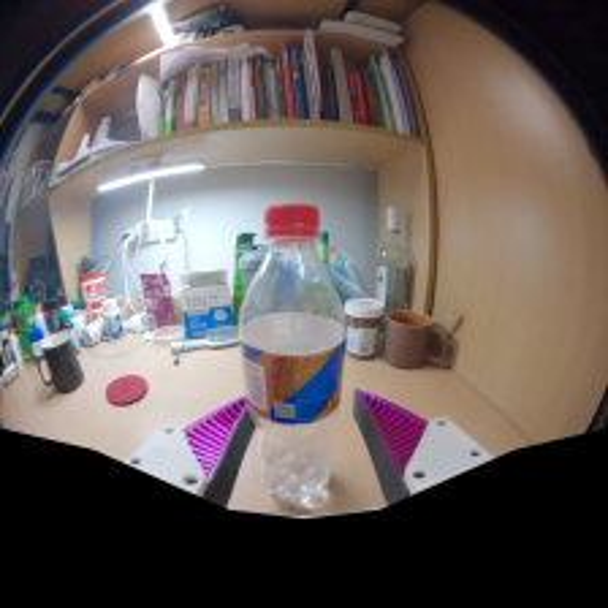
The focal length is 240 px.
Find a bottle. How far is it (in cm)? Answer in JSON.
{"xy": [291, 348], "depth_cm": 12.0}
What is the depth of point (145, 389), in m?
0.314
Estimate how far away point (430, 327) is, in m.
0.418
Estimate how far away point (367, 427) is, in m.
0.117
